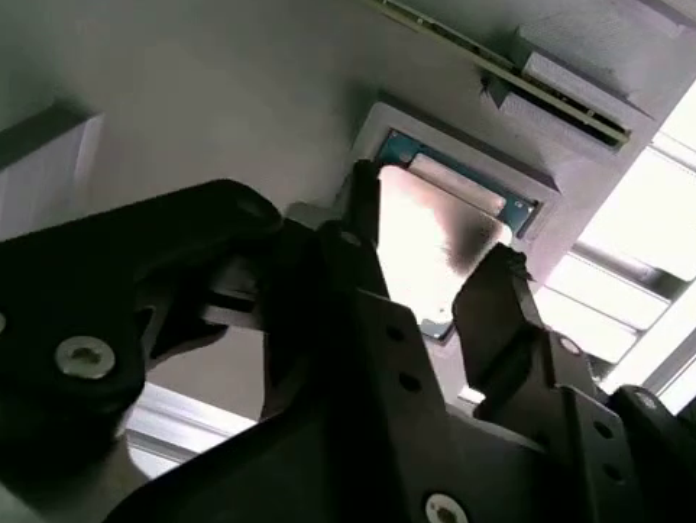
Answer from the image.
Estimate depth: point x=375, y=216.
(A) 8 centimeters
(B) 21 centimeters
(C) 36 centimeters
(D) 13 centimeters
(D)
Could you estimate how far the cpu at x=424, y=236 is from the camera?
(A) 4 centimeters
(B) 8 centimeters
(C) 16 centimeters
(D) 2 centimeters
(C)
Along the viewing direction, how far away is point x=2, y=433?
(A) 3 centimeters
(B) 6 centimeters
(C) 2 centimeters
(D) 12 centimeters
(B)
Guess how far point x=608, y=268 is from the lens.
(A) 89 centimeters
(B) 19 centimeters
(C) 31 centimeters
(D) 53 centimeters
(B)
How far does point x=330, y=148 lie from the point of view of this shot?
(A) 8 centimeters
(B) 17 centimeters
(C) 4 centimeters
(B)
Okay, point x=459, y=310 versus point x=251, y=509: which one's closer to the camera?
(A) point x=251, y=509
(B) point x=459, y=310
(A)
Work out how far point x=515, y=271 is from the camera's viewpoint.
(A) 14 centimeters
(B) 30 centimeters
(A)
